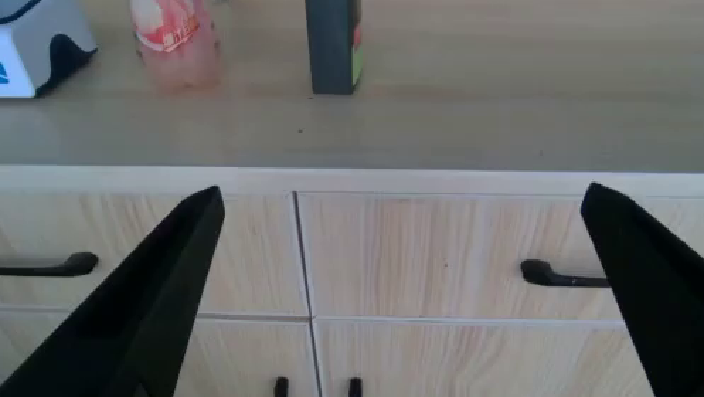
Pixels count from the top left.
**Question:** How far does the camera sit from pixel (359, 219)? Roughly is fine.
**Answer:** 36 centimetres

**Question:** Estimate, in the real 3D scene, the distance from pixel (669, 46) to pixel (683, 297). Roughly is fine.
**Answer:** 48 centimetres

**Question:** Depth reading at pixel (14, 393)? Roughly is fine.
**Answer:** 7 centimetres

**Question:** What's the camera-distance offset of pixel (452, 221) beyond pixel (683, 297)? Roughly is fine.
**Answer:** 27 centimetres

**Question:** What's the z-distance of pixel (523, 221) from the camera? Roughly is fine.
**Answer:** 35 centimetres

